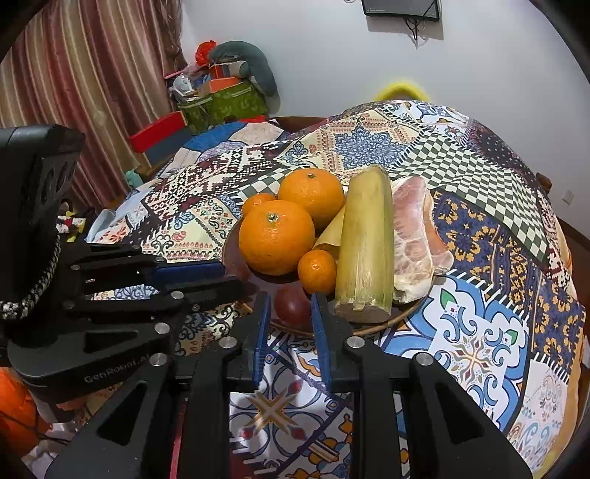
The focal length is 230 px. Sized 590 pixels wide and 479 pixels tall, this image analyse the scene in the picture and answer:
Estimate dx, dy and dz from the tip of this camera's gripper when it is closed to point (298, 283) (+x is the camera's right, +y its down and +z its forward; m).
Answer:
(0.007, -0.005, 0.052)

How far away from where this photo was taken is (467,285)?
145 mm

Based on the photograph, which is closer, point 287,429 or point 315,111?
point 287,429

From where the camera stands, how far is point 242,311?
0.588 feet

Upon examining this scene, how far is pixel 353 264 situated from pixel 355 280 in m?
0.011

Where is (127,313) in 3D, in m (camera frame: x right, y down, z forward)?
(-0.073, 0.031, 0.082)

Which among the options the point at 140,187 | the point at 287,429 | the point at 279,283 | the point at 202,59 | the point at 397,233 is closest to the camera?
the point at 287,429

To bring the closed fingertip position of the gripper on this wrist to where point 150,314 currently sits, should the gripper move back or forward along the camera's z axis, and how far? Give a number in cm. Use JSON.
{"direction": "back", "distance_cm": 3.9}

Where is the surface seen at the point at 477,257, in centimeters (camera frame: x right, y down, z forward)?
(18.3, 1.3, 16.5)

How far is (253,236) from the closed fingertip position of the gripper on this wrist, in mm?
66

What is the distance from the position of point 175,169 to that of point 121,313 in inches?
30.29

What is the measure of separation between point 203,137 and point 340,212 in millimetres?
892

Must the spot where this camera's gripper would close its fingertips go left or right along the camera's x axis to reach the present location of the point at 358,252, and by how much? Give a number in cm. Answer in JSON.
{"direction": "right", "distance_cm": 4.1}

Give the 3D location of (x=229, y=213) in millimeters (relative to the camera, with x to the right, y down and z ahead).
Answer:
(-67, -36, 255)

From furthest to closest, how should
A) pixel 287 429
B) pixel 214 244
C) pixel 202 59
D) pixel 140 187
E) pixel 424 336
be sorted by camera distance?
pixel 202 59, pixel 140 187, pixel 214 244, pixel 424 336, pixel 287 429

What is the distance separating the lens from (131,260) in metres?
0.126

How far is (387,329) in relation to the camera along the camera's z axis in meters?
0.142

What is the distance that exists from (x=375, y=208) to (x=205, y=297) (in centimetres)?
11.9

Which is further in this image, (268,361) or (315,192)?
(315,192)

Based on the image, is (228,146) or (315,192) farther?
(228,146)

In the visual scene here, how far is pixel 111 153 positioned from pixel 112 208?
1.398ft

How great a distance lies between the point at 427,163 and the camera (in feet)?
0.964

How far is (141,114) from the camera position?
1.259 meters

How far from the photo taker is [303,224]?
174 mm

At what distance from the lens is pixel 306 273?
160 millimetres

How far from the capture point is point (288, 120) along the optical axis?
867 mm

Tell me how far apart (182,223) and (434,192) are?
11.86 inches
